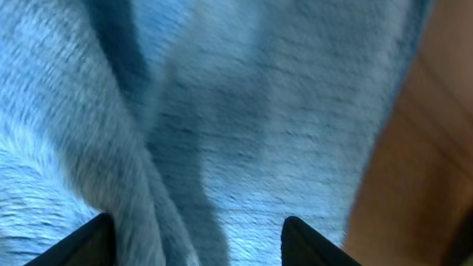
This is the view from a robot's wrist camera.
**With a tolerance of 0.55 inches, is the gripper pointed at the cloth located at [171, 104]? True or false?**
False

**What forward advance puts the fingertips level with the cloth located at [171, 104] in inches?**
2.0 inches

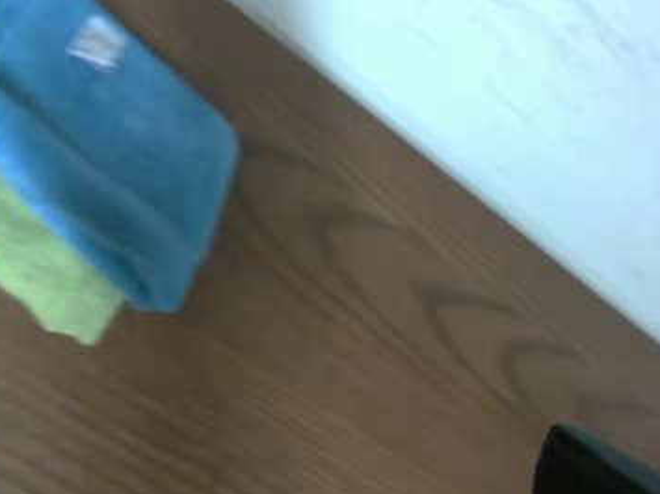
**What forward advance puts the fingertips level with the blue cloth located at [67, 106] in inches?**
8.6 inches

